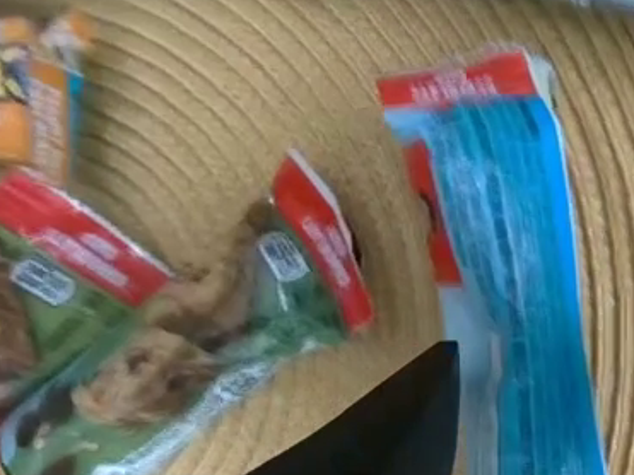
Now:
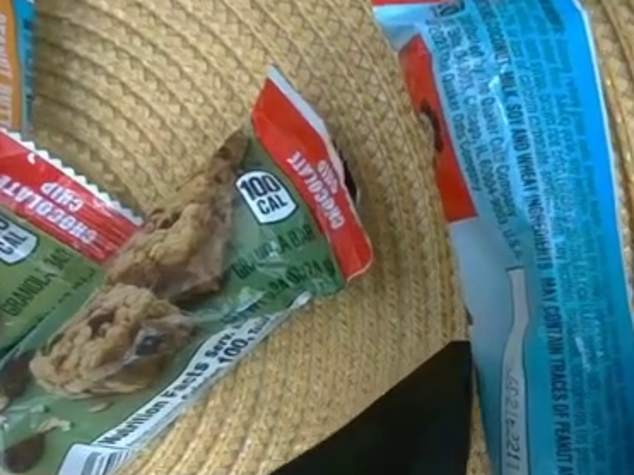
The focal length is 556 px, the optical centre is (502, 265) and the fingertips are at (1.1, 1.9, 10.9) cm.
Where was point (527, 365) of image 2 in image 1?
[500, 413]
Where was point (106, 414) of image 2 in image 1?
[133, 438]
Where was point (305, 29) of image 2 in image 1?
[319, 111]
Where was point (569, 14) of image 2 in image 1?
[545, 124]
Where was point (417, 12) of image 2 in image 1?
[421, 118]
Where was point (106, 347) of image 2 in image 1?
[141, 383]
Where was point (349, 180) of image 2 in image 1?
[356, 248]
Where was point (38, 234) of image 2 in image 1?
[78, 280]
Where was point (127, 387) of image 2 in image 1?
[154, 416]
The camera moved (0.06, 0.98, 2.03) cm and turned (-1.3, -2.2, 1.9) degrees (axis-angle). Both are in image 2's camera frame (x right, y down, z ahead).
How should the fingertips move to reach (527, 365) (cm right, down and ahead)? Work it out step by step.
Match in image 1: (500, 413)
Lens distortion: small
Without the rotation = (500, 413) rotated by (1.3, 2.2, -1.9) degrees = (526, 399)
Shift in y = 399 − 365 = 34 px
Pixels from centre = 399 − 265 = 134 px
Depth = (focal length × move down − pixels from centre × move ahead) / shift = (556 × 0.98 − 134 × 2.03) / 34 = (544.88 − 272.02) / 34 = 272.86 / 34 = 8.0 cm
Right of the camera = (x − centre x) × depth / focal length = (527 − 502) × 8.0 / 556 = 0.4 cm
Down from the camera = (y − centre y) × depth / focal length = (365 − 265) × 8.0 / 556 = 1.4 cm
Offset = (right, down, depth) − fingertips = (0.4, 1.4, 8.0) − (1.1, 1.9, 10.9) = (-0.7, -0.5, -2.9) cm
Between the fingers? maybe
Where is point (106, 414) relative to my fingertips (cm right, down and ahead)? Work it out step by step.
Match in image 1: (133, 438)
Lens distortion: small
Without the rotation = (133, 438) rotated by (1.3, 2.2, -1.9) degrees = (171, 432)
Shift in x = 171 − 106 = 65 px
Pixels from centre = 171 − 502 = -331 px
Depth = (focal length × move right − pixels from centre × move ahead) / shift = (556 × 0.06 − (-331) × 2.03) / 65 = (33.36 − (-671.93)) / 65 = 705.29 / 65 = 10.9 cm
Right of the camera = (x − centre x) × depth / focal length = (106 − 502) × 10.9 / 556 = -7.8 cm
Down from the camera = (y − centre y) × depth / focal length = (414 − 265) × 10.9 / 556 = 2.9 cm
Offset = (right, down, depth) − fingertips = (-7.8, 2.9, 10.9) − (1.1, 1.9, 10.9) = (-8.9, 1.0, 0.0) cm
Between the fingers? no
